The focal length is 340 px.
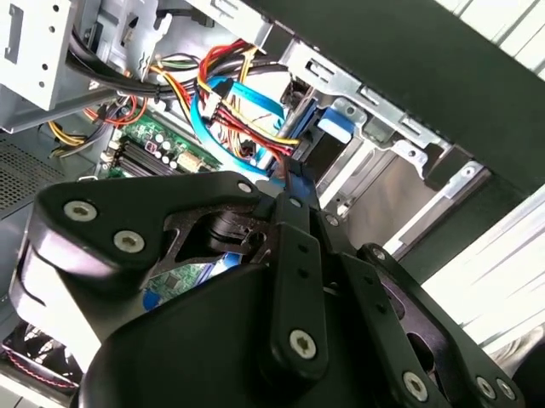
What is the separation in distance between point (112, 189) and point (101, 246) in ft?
0.07

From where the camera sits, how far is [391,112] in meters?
0.14

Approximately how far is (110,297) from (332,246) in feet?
0.23

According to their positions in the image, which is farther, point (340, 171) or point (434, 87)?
point (340, 171)

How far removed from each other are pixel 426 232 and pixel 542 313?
31.7 cm

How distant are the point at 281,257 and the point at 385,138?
0.344 ft

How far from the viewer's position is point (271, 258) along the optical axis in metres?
0.09

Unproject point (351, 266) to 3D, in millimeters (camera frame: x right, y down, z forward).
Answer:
(23, 19, 99)

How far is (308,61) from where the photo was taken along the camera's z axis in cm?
14.1

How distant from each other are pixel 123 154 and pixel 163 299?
0.21 meters

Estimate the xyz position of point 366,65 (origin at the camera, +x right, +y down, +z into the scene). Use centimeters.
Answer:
(3.8, -5.5, 13.3)

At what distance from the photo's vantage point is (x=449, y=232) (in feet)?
0.52

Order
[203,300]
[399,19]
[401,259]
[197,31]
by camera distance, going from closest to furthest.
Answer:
1. [203,300]
2. [399,19]
3. [401,259]
4. [197,31]

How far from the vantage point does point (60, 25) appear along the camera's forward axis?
160 mm

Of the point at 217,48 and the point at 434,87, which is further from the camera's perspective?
the point at 217,48

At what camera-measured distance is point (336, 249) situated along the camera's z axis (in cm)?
11.4

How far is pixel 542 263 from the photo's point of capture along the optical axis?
34.2 centimetres

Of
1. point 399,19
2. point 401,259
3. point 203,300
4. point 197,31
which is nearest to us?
point 203,300

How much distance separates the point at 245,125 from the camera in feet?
0.55

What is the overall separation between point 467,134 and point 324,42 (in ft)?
0.23

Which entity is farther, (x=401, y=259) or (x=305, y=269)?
(x=401, y=259)

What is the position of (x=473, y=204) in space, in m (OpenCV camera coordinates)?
(0.090, 0.001, 0.150)

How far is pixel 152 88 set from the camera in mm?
278
